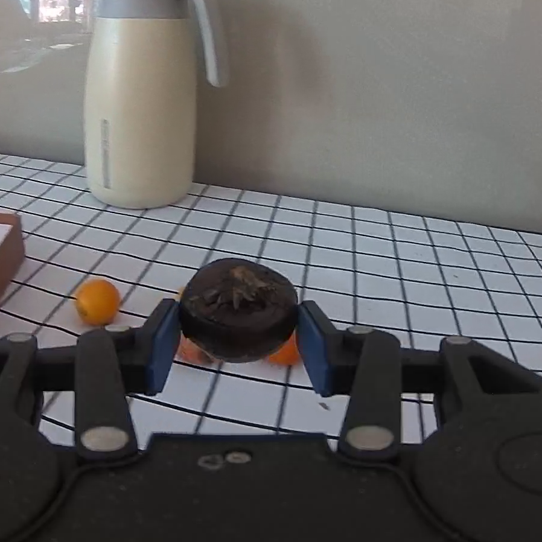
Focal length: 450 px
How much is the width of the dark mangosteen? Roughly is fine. 37 millimeters
